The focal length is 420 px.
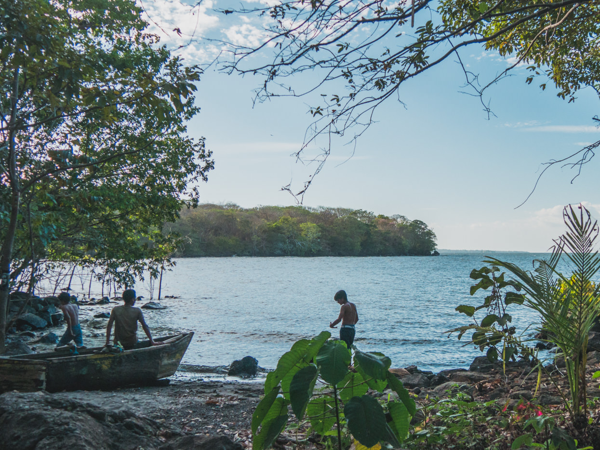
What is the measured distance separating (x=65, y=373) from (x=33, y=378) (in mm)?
517

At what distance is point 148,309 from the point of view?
25188 millimetres

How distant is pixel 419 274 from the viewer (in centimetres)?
6213

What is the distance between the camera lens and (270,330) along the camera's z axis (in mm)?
18429

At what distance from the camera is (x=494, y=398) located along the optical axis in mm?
5171

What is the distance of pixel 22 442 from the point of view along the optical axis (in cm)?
288

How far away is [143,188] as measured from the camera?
44.0ft

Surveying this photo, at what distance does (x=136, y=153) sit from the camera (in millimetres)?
13045

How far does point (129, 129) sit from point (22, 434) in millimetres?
12070

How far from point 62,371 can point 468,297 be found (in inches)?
1242

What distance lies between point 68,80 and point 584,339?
5.54 m

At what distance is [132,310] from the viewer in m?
8.14

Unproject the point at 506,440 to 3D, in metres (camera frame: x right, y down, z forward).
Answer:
(1.64, 1.71, 3.27)

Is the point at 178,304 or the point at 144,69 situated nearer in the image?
the point at 144,69

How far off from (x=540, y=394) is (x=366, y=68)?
3.93 metres

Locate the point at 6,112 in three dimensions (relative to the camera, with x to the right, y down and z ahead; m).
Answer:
(-5.12, -1.95, 7.44)

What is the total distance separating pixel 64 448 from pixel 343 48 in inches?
145

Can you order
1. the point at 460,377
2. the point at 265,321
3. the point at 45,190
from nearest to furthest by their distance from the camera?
the point at 45,190, the point at 460,377, the point at 265,321

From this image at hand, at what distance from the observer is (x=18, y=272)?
39.2ft

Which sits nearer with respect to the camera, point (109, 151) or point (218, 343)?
point (109, 151)

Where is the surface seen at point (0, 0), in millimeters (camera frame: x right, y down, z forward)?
(-3366, -2520, 4793)

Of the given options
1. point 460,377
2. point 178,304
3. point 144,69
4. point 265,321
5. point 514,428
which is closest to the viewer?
point 514,428

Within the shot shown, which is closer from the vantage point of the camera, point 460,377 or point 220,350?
point 460,377
